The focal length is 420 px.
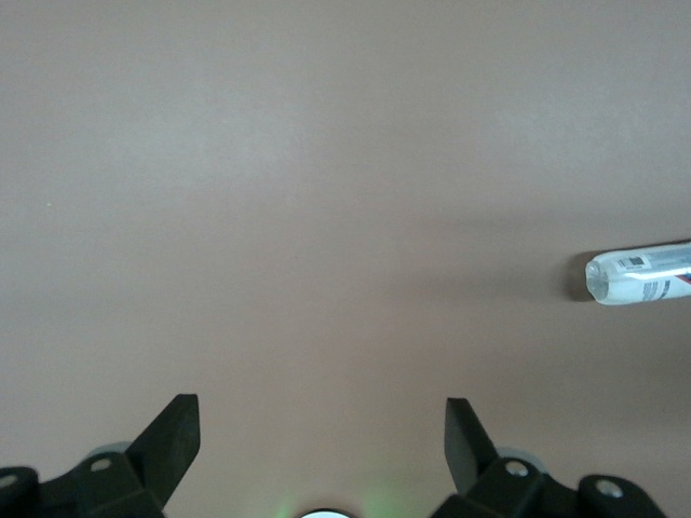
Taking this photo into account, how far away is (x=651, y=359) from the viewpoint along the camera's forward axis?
2.141ft

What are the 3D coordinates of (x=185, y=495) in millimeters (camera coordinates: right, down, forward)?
(-280, 397, 709)

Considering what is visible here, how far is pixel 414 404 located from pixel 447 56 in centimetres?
51.8

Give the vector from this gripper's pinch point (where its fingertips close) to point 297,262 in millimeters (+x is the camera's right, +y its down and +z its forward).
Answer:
(-66, -63, 458)

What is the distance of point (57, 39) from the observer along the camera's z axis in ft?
1.835

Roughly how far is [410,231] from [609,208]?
0.291m

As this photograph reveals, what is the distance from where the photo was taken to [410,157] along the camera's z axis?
59.0 cm

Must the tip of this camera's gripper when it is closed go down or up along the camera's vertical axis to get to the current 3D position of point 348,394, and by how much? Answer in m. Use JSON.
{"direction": "down", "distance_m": 0.147}

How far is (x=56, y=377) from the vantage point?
664 mm

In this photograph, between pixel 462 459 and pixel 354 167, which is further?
pixel 354 167

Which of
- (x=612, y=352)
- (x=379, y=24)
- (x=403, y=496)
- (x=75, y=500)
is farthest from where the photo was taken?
(x=403, y=496)

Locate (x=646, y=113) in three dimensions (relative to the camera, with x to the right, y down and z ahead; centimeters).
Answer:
(41.3, -20.8, 57.6)

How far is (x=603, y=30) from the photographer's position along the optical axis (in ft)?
1.816

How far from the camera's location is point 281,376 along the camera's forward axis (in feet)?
2.168

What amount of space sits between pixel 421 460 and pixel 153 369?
1.507 ft

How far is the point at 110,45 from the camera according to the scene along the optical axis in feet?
1.839

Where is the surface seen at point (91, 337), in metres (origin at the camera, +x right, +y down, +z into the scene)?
(-0.403, 0.115, 0.649)

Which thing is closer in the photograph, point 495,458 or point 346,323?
point 495,458

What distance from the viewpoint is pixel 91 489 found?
9.5cm

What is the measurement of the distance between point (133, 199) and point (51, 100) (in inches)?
6.64

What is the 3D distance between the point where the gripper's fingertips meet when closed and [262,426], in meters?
0.570

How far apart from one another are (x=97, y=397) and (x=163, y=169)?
1.266 ft

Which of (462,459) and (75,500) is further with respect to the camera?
(462,459)

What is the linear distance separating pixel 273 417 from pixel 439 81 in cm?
56.6

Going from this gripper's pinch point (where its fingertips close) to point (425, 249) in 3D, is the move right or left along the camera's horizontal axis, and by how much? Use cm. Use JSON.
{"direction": "right", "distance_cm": 12.4}

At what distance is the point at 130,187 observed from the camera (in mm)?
600

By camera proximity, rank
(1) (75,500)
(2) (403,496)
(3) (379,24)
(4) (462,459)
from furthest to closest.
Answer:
(2) (403,496) → (3) (379,24) → (4) (462,459) → (1) (75,500)
